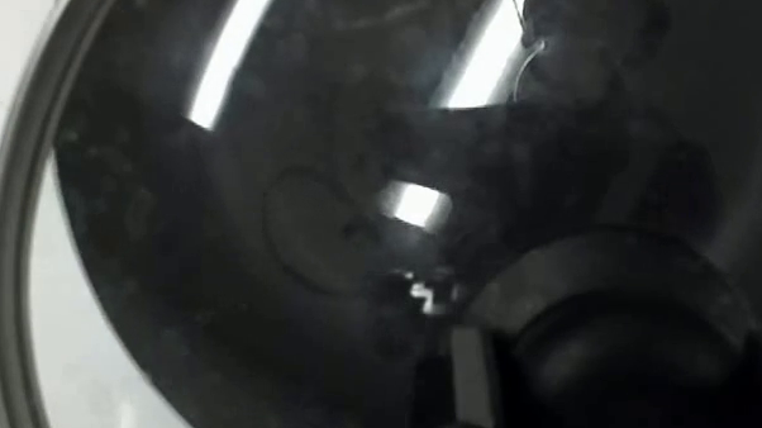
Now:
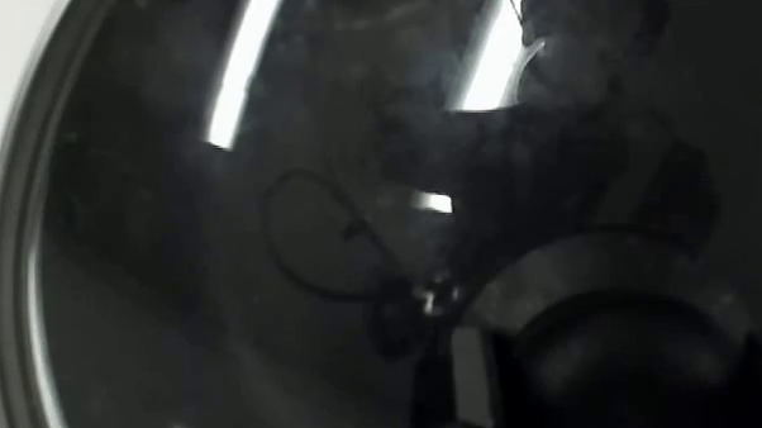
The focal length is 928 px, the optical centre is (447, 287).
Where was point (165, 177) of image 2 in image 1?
moved
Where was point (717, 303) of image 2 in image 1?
moved
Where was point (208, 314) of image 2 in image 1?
moved
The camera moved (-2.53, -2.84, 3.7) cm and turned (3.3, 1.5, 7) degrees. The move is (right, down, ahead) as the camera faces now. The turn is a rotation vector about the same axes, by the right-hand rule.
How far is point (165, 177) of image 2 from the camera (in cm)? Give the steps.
Match in image 1: it moved, so can't triangulate
Depth ≈ 20.7 cm
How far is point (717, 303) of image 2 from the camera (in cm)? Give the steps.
Match in image 1: it moved, so can't triangulate
Depth ≈ 16.1 cm
